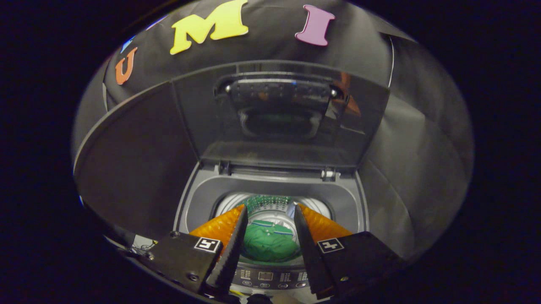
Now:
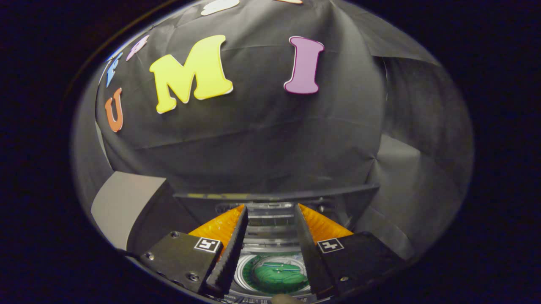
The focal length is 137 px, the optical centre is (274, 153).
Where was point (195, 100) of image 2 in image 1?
[209, 41]
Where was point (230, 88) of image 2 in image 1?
[246, 31]
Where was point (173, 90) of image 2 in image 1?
[191, 35]
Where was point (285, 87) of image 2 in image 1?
[296, 36]
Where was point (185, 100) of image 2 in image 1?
[200, 41]
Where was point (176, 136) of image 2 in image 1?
[183, 74]
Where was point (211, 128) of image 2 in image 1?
[220, 64]
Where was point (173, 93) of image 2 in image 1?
[190, 37]
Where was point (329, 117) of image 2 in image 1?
[337, 66]
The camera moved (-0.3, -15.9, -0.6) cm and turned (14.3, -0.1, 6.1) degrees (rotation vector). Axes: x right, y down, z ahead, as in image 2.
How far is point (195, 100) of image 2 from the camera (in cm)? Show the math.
Same point in image 1: (209, 41)
Lens distortion: too large to triangulate
Depth by eye ~ 39.4 cm
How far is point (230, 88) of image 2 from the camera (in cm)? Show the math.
Same point in image 1: (246, 31)
Lens distortion: too large to triangulate
Depth by eye ~ 39.6 cm
